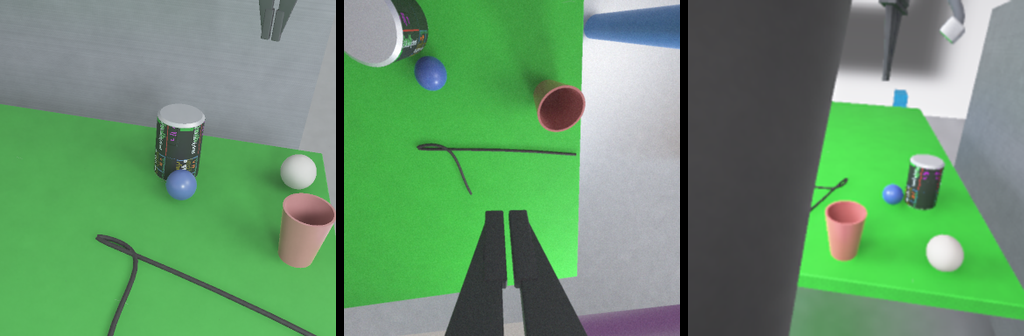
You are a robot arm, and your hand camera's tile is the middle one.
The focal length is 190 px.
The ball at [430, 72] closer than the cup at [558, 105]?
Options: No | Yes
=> Yes
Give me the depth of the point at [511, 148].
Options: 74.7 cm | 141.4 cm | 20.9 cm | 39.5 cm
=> 39.5 cm
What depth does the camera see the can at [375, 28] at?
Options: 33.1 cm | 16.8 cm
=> 16.8 cm
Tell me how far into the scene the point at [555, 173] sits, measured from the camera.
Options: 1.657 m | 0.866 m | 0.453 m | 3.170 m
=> 0.453 m
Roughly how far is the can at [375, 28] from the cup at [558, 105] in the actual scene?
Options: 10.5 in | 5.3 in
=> 10.5 in
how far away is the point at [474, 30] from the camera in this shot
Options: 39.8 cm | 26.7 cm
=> 26.7 cm
